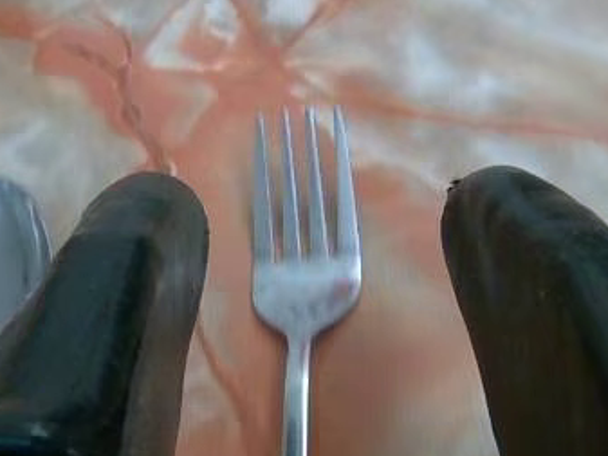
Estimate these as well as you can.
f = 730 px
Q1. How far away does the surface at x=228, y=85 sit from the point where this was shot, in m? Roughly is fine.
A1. 0.19

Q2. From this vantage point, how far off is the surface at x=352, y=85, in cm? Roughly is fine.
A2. 18

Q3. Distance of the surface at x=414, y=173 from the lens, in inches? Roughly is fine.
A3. 6

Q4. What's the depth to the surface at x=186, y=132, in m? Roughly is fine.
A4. 0.18

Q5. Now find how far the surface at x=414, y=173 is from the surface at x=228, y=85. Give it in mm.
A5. 59

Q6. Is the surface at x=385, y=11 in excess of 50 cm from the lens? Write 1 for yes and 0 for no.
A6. 0

